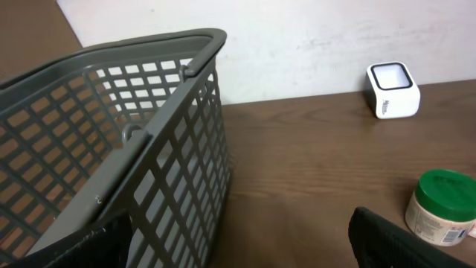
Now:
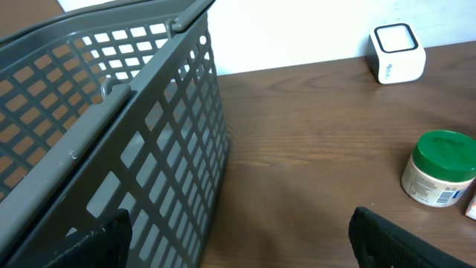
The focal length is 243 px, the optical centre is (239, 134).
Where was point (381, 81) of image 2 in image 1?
[378, 116]
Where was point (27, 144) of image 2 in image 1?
[36, 171]
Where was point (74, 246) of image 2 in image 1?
on the gripper
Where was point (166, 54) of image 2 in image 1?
[179, 99]
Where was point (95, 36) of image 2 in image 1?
[109, 69]
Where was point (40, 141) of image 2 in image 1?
[48, 167]
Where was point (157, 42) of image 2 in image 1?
[166, 76]
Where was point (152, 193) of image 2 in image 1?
[158, 228]
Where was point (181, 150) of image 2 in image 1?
[186, 184]
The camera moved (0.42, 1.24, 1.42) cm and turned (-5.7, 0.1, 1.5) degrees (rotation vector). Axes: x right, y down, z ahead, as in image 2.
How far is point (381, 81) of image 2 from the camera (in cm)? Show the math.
Same point in image 1: (378, 116)
Lens distortion: small
With the camera's turn undone = (378, 116) rotated by (5.7, -0.1, -1.5) degrees = (378, 88)
Shift in y = 88 - 81 = 7 px, too small to triangulate
Depth ≈ 51.2 cm
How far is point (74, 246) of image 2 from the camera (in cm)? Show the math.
Same point in image 1: it moves with the camera, so can't triangulate
Depth ≈ 6.4 cm
